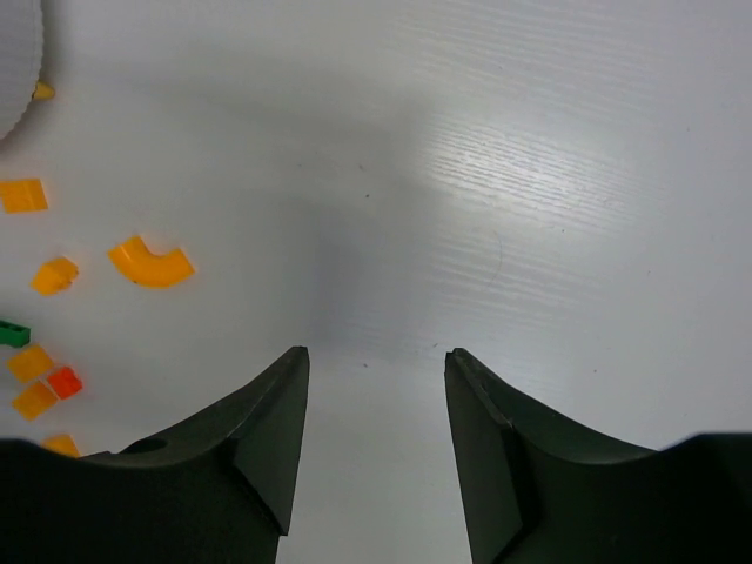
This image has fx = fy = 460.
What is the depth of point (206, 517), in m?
0.061
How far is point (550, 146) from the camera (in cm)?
22.5
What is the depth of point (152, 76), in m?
0.222
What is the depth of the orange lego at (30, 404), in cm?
25.4
